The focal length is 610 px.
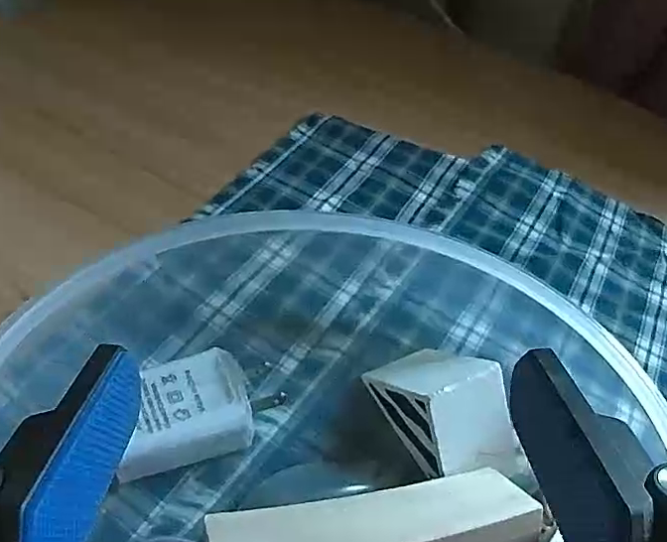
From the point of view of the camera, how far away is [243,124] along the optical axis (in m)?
0.30

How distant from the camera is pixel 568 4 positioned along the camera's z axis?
0.52m

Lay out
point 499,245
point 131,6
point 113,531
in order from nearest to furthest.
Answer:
point 113,531 < point 499,245 < point 131,6

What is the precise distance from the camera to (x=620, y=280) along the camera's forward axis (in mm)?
261

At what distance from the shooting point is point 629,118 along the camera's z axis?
38.5 cm

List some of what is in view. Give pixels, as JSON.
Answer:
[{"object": "clear round plastic bowl", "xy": [162, 248]}]

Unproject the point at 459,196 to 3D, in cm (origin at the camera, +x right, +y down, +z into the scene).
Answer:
(6.0, -3.5, 28.4)

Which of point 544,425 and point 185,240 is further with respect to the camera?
point 185,240

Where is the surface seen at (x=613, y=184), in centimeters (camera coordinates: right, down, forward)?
(16.0, -4.6, 31.9)

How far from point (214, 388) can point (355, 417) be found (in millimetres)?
50

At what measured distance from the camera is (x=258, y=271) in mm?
232

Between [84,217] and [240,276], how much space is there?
0.245 feet

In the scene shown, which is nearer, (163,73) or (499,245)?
(499,245)

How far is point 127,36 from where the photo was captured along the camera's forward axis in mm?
353

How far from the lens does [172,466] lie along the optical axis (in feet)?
0.55

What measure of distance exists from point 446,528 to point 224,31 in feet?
1.10

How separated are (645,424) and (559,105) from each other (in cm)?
26.2

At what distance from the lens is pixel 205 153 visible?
11.13 inches
